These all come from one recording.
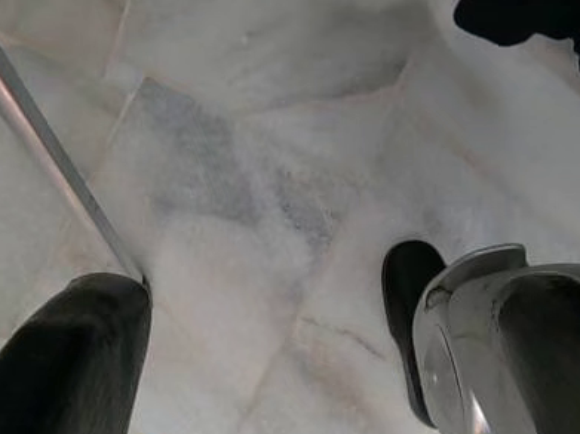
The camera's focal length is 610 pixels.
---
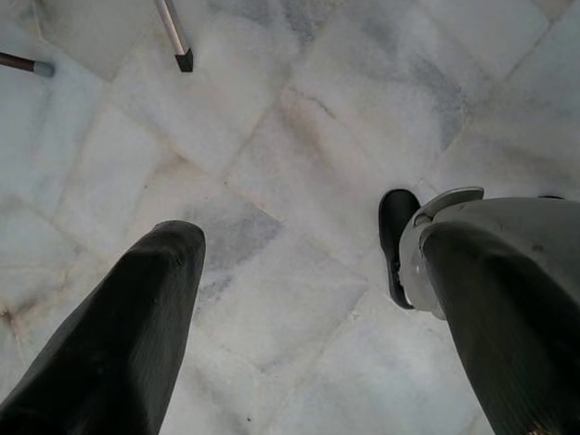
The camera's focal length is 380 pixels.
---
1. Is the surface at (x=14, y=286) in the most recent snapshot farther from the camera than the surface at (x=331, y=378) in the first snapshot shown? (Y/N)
Y
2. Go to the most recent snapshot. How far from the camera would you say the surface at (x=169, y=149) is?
26.1 inches
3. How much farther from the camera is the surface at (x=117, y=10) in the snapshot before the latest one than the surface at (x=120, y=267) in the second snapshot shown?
23.1 inches
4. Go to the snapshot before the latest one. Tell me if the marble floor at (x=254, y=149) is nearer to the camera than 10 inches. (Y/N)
N
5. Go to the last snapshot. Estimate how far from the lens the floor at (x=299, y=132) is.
24.6 inches
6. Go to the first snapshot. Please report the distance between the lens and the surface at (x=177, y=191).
25.2 inches
